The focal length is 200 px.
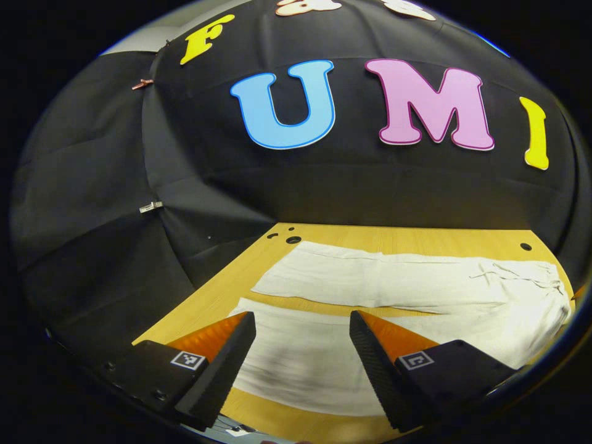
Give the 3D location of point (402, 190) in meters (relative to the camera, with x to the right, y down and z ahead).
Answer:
(0.328, -0.114, 0.541)

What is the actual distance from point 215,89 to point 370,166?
2.025 ft

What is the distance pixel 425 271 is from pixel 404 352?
422mm

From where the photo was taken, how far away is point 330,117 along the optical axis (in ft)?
1.566

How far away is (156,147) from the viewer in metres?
0.666

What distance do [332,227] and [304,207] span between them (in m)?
0.132

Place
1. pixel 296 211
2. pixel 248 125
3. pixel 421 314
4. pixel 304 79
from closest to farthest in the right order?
1. pixel 421 314
2. pixel 304 79
3. pixel 248 125
4. pixel 296 211

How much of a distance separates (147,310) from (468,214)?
144.3 cm

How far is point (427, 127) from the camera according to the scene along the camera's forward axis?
0.383 m

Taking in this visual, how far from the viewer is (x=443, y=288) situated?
1.061ft

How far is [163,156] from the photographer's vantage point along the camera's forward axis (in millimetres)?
689

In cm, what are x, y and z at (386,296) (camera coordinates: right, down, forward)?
(18.5, 17.2, 34.7)

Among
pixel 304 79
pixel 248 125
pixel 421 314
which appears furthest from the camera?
pixel 248 125

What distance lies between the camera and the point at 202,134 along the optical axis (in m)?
0.641

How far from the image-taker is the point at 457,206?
48.3cm

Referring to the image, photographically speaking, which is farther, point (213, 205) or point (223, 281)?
point (213, 205)

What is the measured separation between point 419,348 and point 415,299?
1.030 feet

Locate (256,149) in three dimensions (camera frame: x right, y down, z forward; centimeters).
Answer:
(-13.4, -28.0, 62.2)

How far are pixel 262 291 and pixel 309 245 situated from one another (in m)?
0.233

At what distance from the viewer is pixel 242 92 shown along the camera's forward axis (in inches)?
19.31

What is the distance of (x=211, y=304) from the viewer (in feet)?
1.296

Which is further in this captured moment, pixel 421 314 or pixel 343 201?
pixel 343 201

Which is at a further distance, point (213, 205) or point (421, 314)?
point (213, 205)
